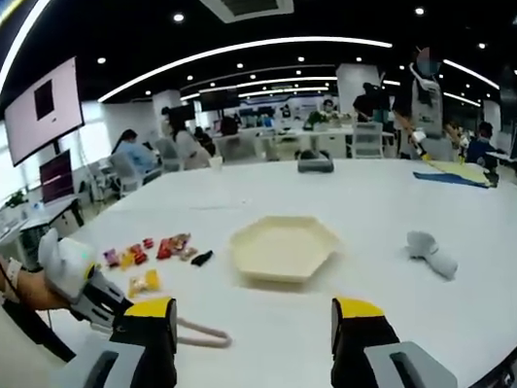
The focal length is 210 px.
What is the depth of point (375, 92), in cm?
280.1
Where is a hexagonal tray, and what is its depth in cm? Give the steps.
Pixel: (277, 248)
Endpoints: (231, 247), (333, 251)
Span in pixels = √((333 - 231)² + (251 - 247)²) = 102 px
Real span ≈ 19.9 cm
Distance from the camera = focal length × real span / span in pixels = 210 × 19.9 / 102 = 41.0 cm
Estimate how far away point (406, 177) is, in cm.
71.4
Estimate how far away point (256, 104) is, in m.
5.160
